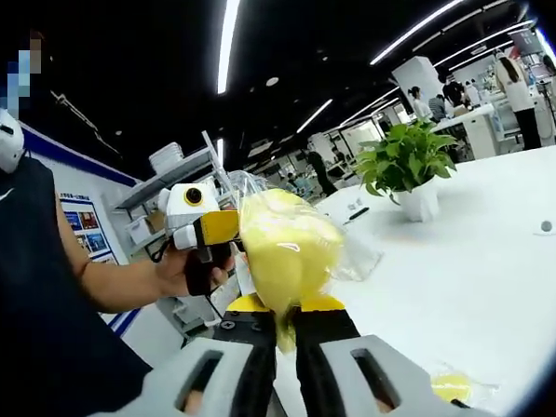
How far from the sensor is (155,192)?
2.24 metres

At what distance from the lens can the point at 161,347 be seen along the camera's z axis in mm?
1521

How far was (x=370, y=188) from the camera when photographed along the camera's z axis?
2.104ft

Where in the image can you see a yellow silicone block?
(283, 250)

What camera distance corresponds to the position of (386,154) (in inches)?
19.85

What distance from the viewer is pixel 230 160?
5.76 metres

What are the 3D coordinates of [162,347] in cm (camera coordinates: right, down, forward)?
(-135.2, 160.7, 153.6)

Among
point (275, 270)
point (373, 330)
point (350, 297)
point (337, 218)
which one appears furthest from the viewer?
point (337, 218)

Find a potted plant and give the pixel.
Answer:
[406, 167]

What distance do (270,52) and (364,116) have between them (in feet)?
13.66

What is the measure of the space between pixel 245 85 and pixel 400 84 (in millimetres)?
4240

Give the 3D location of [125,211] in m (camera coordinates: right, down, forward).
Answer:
(-2.243, 0.060, 2.236)

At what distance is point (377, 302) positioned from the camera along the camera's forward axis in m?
0.36

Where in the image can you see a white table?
[490,283]

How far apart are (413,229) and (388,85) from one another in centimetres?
596.8

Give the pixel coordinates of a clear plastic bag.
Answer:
(352, 255)

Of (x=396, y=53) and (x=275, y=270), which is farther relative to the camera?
(x=396, y=53)

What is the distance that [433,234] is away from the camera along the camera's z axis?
16.99 inches

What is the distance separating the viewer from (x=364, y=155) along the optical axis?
22.25 inches

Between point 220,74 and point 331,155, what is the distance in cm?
428.1

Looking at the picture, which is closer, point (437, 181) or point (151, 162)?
point (437, 181)
